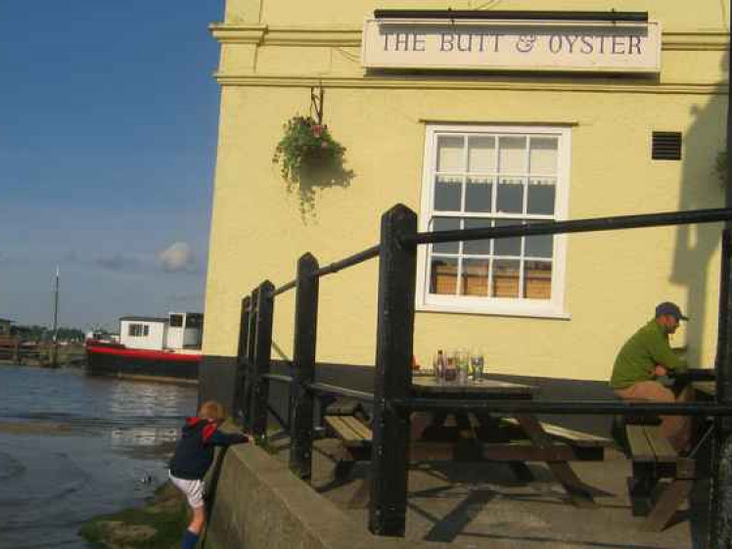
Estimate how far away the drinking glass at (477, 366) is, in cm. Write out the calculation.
Endpoints: (477, 353), (475, 381)
Real span ≈ 18.8 cm
Span in pixels = √((477 - 475)² + (381 - 353)²) = 28 px
Focal length ≈ 920 px
Depth = focal length × real span / span in pixels = 920 × 18.8 / 28 = 617.7 cm
